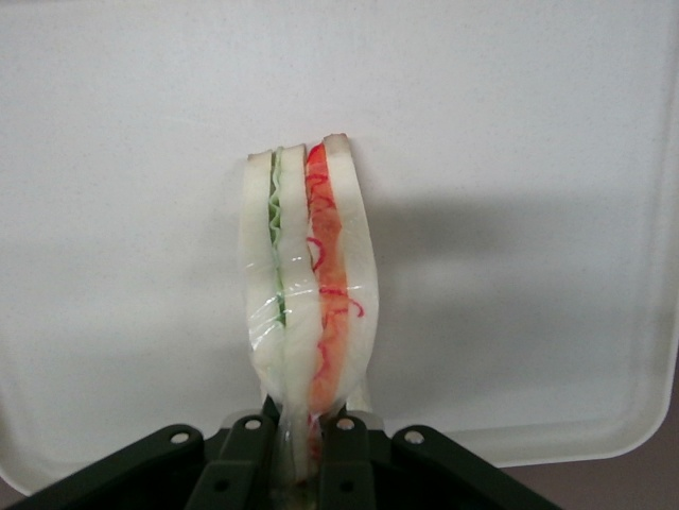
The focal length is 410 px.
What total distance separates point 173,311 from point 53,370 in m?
0.079

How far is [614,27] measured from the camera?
183mm

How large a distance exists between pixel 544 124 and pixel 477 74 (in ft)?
0.132

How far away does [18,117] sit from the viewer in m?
0.192

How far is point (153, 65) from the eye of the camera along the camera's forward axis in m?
0.186

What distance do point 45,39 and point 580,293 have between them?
0.286m

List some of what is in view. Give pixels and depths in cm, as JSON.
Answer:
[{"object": "sandwich", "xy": [309, 287], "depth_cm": 14.1}, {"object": "tray", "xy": [128, 159], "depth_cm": 19.7}]

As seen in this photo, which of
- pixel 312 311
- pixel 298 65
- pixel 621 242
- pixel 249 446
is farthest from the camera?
pixel 621 242

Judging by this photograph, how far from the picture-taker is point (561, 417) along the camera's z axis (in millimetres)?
239

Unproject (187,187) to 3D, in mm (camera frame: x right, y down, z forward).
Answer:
(-76, -36, 201)

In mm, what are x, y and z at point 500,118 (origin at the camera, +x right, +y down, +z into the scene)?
(74, -67, 193)

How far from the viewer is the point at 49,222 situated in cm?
20.5

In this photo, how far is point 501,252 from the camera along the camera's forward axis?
0.211 meters

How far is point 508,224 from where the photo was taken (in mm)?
207

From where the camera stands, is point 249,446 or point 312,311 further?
point 312,311

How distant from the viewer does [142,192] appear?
0.202 m

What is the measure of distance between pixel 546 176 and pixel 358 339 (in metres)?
0.134

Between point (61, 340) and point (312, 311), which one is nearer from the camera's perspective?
point (312, 311)
